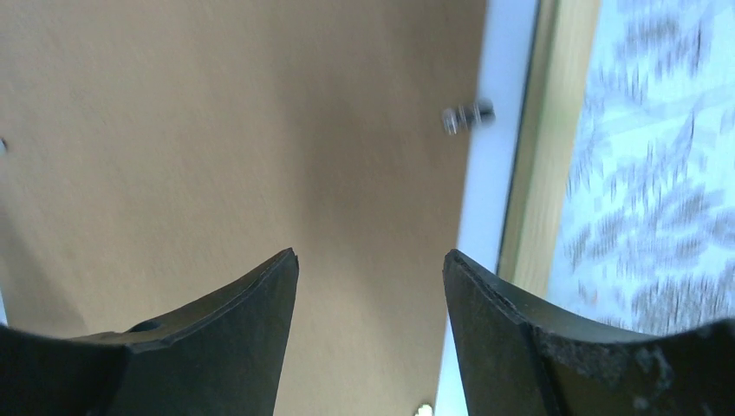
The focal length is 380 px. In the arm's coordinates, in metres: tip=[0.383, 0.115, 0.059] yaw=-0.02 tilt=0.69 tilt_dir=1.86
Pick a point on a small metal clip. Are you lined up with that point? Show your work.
Small metal clip: at (463, 117)
Spot straight below the gripper: (391, 230)
Offset right in the picture ≈ 0.033 m
Offset up in the picture ≈ 0.055 m
Picture right, in the arm's axes = (cos(yaw), sin(yaw)) = (cos(-0.02), sin(-0.02)) = (1.000, -0.020)
Picture up, in the arm's axes = (-sin(yaw), cos(yaw)) = (0.020, 1.000)
Move = offset right · picture right + offset up · picture up = 0.033 · (1.000, -0.020) + 0.055 · (0.020, 1.000) = (0.034, 0.054) m
Target = tip + move = (0.383, 0.115) + (0.034, 0.054) = (0.417, 0.169) m
Distance to move = √(0.034² + 0.054²) = 0.064 m
Lined up (within 0.02 m)? 0.064 ≥ 0.02, so no
